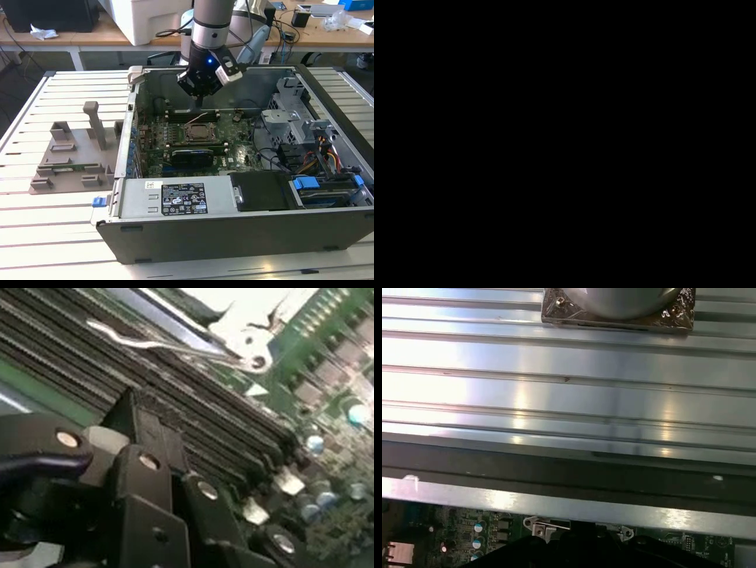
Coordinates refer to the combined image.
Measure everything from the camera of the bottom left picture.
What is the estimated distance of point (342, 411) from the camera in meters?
0.237

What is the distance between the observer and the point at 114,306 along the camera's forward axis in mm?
197

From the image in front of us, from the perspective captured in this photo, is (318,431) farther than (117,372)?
Yes

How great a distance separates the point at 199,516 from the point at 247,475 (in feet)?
0.424

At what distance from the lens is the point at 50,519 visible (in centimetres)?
11.0

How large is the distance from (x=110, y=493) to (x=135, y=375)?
106 mm

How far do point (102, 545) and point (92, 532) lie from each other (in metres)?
0.013

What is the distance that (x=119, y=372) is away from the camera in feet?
0.689

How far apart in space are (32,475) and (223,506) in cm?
4.6

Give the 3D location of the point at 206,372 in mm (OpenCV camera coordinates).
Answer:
(7, -22, 218)

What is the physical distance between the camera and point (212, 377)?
0.219m

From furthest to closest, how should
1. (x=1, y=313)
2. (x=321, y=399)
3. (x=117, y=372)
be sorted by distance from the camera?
(x=321, y=399)
(x=117, y=372)
(x=1, y=313)

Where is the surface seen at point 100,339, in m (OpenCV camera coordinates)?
(-0.032, -0.033, 0.202)

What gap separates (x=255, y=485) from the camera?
241 mm

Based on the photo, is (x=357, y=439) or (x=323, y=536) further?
(x=323, y=536)

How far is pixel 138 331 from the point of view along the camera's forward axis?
20.3cm

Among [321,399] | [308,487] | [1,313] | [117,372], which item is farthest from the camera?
[308,487]

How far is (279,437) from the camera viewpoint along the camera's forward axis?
236mm

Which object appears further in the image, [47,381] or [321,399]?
[321,399]

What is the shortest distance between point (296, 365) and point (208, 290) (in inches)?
2.05

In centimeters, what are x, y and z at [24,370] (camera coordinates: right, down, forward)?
(-6.2, -2.2, 20.3)

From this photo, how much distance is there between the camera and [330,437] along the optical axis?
0.791 feet
